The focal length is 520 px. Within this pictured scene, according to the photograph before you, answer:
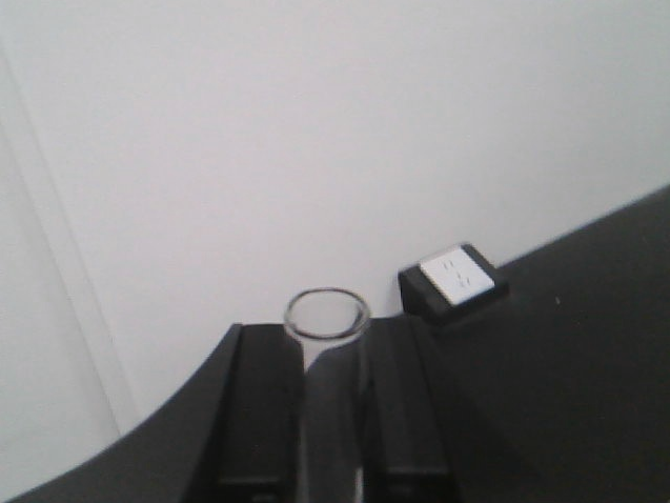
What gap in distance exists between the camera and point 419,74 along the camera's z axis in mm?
771

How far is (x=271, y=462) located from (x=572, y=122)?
1.02 meters

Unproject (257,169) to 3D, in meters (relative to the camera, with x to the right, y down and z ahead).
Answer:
(-0.101, -0.107, 0.673)

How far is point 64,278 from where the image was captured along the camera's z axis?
0.58 metres

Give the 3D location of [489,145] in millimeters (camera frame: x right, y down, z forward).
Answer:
(259, -177, 870)

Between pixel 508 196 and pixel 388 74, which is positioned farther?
pixel 508 196

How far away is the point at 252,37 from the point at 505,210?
52.9 centimetres

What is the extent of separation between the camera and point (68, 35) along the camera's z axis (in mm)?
535

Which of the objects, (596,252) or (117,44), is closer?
(117,44)

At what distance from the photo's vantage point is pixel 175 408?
0.08 meters

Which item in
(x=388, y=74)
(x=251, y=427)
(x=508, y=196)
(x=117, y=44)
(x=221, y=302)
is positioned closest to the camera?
(x=251, y=427)

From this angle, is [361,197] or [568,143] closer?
[361,197]

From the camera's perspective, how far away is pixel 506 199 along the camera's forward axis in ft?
3.00

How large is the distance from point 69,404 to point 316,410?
621 millimetres

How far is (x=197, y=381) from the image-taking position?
0.306 feet

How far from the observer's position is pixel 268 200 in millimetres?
691

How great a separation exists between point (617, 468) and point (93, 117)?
0.63 meters

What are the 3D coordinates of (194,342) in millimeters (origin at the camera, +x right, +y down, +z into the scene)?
(-183, 118, 680)

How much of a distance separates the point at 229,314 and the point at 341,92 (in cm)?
34.0

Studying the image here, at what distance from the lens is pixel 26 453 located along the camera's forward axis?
606 millimetres

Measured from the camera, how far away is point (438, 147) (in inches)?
32.15

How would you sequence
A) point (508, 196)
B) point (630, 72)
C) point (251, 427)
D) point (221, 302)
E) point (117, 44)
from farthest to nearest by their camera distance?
point (630, 72)
point (508, 196)
point (221, 302)
point (117, 44)
point (251, 427)

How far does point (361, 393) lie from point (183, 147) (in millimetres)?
575
